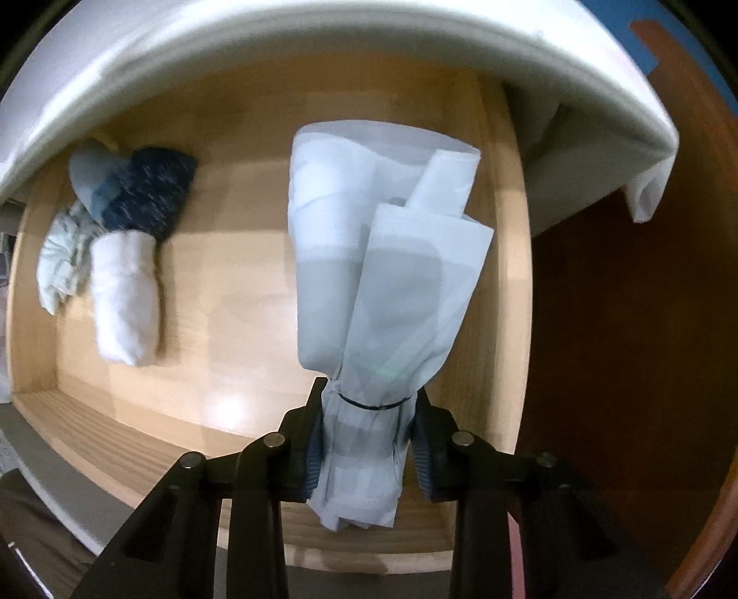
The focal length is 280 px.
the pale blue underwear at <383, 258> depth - 6.9 centimetres
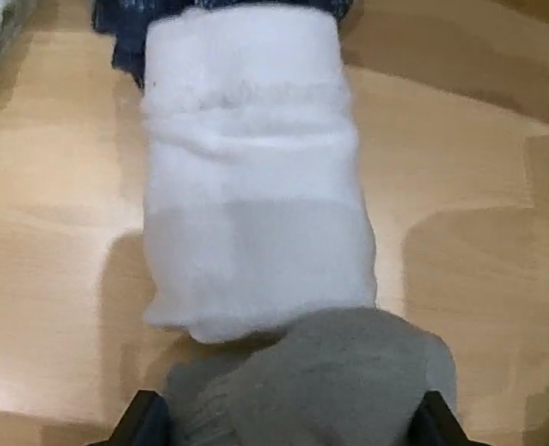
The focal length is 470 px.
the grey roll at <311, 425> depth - 9.9 centimetres
